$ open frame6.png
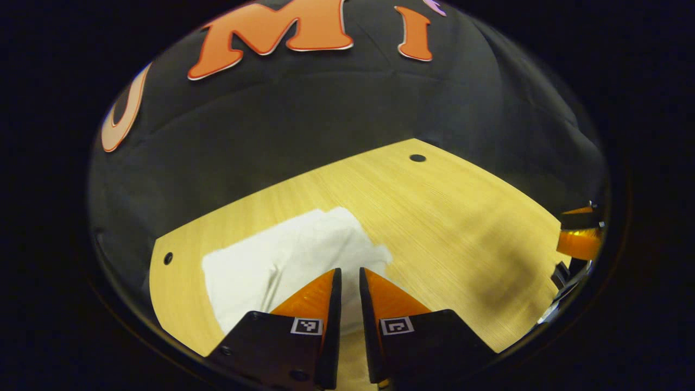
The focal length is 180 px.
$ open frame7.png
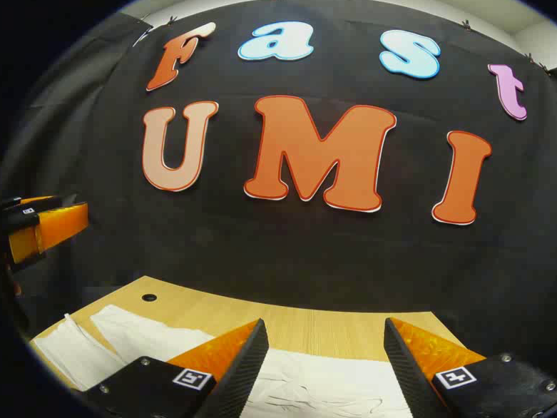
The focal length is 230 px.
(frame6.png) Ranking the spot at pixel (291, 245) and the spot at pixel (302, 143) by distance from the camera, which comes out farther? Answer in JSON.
{"result": "spot at pixel (302, 143)"}
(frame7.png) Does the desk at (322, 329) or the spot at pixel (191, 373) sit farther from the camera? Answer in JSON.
{"result": "desk at (322, 329)"}
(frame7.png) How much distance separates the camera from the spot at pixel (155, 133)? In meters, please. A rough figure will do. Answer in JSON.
{"result_m": 0.66}
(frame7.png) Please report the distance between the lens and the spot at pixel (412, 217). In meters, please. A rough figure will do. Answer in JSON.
{"result_m": 0.58}
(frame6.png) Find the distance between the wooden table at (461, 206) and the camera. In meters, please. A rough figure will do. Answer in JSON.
{"result_m": 0.32}
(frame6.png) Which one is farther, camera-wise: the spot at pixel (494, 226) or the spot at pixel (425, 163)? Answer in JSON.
{"result": "spot at pixel (425, 163)"}
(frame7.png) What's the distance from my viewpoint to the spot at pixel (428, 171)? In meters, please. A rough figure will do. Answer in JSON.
{"result_m": 0.55}
